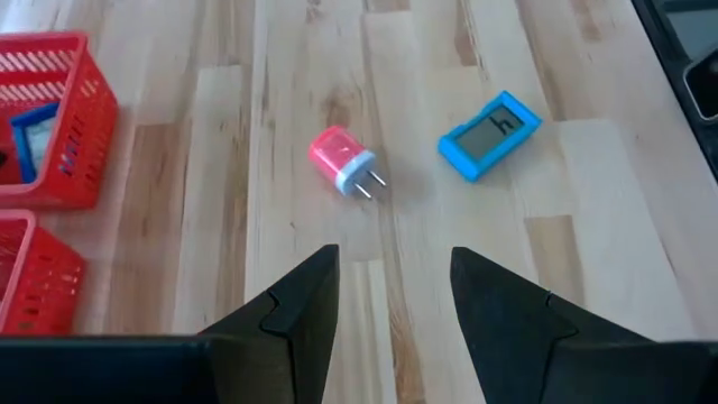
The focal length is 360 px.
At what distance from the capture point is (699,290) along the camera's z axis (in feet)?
0.709

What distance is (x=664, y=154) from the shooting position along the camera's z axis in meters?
0.250

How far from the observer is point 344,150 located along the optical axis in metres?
0.226

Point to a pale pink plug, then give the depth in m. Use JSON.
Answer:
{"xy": [341, 161], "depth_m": 0.224}

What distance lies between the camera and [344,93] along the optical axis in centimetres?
27.7

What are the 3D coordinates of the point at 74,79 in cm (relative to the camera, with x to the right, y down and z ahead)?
(-17.6, -7.7, 22.1)

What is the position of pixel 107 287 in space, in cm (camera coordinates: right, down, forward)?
(-16.2, 5.3, 23.0)

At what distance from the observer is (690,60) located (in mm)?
269

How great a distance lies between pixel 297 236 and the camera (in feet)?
0.780

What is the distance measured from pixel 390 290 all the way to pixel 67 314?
198 mm

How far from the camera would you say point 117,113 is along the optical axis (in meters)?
0.278

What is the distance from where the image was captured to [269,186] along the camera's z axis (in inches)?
9.90

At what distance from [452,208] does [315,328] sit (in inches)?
7.14

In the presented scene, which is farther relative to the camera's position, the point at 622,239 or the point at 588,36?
the point at 588,36

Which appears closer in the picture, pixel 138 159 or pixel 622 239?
pixel 622 239

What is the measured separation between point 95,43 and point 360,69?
0.228m

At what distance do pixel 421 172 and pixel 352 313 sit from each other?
0.105 meters

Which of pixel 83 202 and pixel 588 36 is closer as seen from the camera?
pixel 83 202
